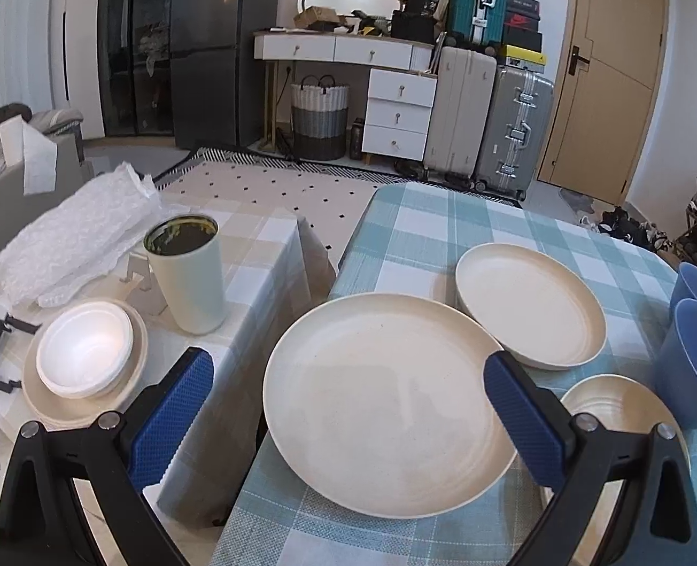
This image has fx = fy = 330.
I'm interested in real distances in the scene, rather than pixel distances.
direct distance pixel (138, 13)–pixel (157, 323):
2.92 m
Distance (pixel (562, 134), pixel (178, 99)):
2.85 m
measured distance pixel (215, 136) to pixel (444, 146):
1.51 m
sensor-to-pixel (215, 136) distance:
1.94 m
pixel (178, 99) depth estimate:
1.80 m
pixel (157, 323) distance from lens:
0.40 m
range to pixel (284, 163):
1.84 m
